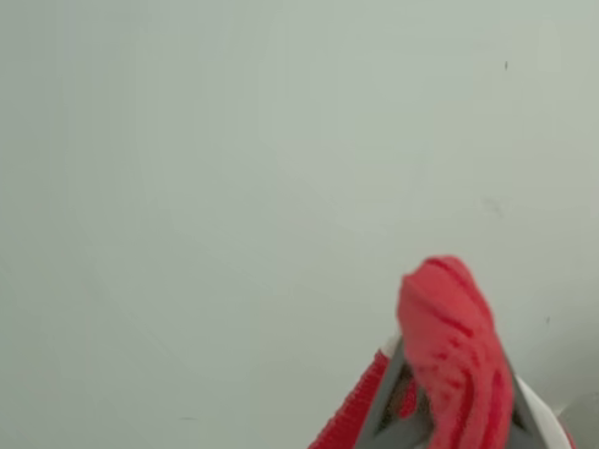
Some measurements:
further back: the spot at pixel (184,71) or the spot at pixel (309,317): the spot at pixel (309,317)
range the spot at pixel (395,147) to the spot at pixel (474,83): 11.0 cm
the spot at pixel (31,43)/the spot at pixel (595,133) closer to camera: the spot at pixel (31,43)
the spot at pixel (595,133) to the spot at pixel (309,317) dist: 41.7 cm
